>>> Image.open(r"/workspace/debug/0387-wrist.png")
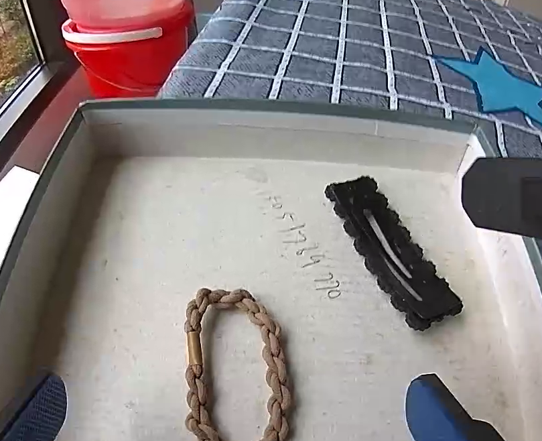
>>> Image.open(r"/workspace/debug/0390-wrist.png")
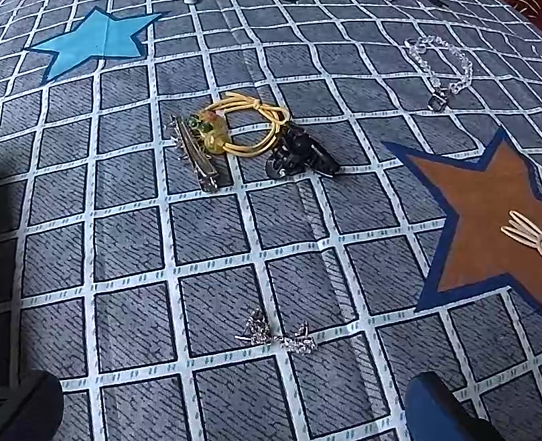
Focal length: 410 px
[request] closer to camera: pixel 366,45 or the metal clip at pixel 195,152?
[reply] the metal clip at pixel 195,152
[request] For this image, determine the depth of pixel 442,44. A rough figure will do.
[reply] 32 cm
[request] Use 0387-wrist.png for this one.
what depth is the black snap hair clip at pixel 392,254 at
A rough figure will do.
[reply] 17 cm
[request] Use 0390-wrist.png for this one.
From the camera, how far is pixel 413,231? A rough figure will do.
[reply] 20 cm
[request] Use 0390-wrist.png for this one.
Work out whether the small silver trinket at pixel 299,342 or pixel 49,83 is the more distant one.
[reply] pixel 49,83
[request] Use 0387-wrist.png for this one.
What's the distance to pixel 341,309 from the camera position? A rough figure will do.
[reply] 16 cm
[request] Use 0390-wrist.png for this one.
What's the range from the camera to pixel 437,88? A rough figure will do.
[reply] 28 cm
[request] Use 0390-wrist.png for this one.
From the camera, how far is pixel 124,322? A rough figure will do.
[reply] 16 cm
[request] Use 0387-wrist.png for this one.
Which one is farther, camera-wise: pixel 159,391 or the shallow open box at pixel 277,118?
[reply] the shallow open box at pixel 277,118
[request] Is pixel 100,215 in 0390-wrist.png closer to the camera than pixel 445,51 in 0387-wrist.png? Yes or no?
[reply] yes
